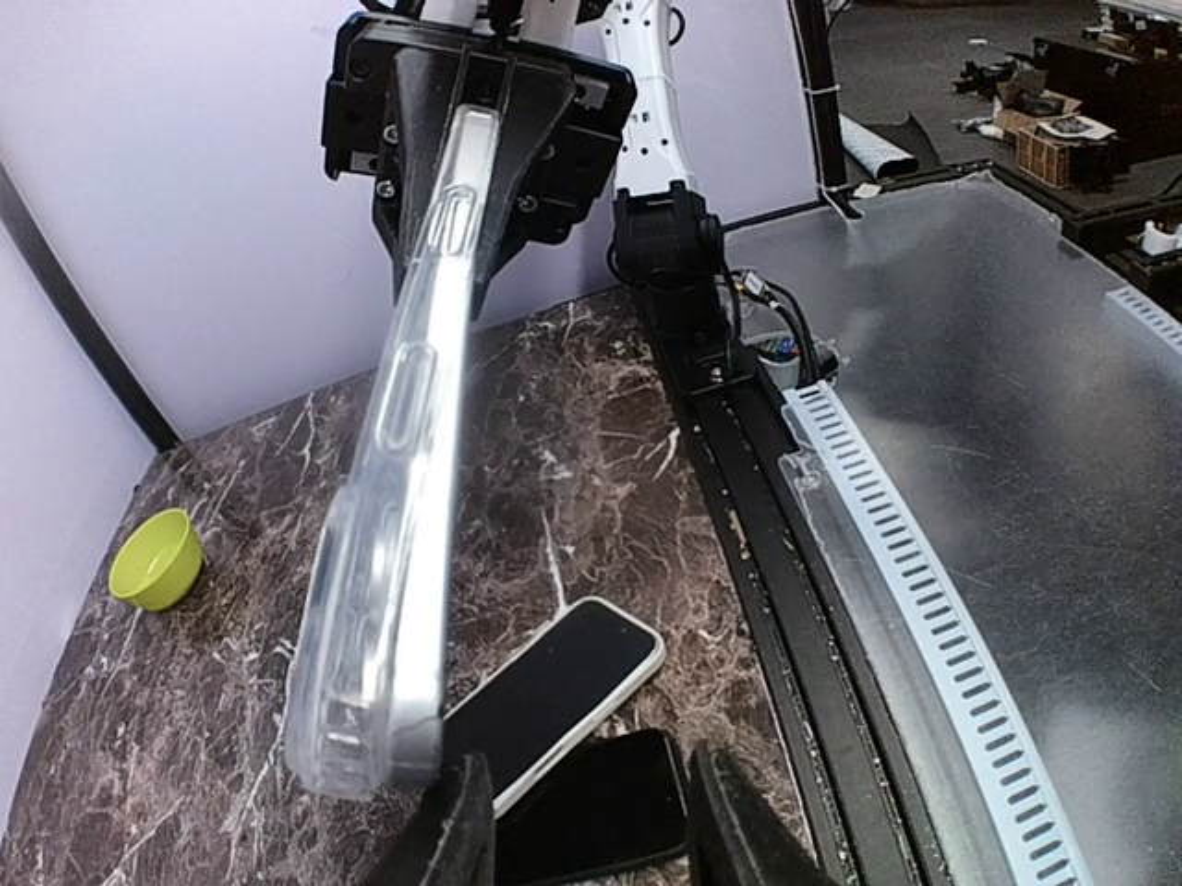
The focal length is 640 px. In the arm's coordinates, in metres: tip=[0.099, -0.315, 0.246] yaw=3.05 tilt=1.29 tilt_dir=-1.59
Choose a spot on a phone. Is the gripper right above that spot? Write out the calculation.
Phone: at (580, 669)
Where the gripper would land: below the image
Gap right in the image ≈ -0.063 m
Gap up in the image ≈ 0.151 m
Image right, in the arm's axes = (cos(yaw), sin(yaw)) = (cos(3.05), sin(3.05)) = (-0.996, 0.091)
Image up, in the arm's axes = (-sin(yaw), cos(yaw)) = (-0.091, -0.996)
Move = gap right × image right + gap up × image up = -0.063 × (-0.996, 0.091) + 0.151 × (-0.091, -0.996) = (0.049, -0.156) m
Target = tip + move = (0.099, -0.315) + (0.049, -0.156) = (0.148, -0.471) m
Distance to move = √(0.049² + (-0.156)²) = 0.164 m
Lined up (within 0.02 m)? 0.164 ≥ 0.02, so no
